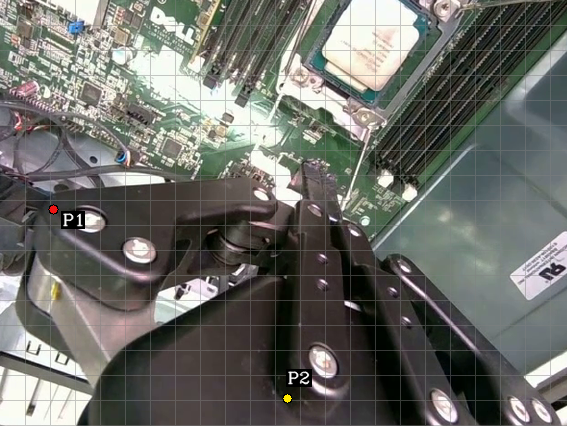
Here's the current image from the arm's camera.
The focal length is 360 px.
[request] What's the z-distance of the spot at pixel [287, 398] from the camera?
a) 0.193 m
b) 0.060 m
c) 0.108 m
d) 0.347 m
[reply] b)
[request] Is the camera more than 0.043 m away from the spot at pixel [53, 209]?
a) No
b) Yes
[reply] b)
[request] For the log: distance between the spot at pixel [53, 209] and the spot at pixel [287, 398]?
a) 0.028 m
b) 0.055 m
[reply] b)
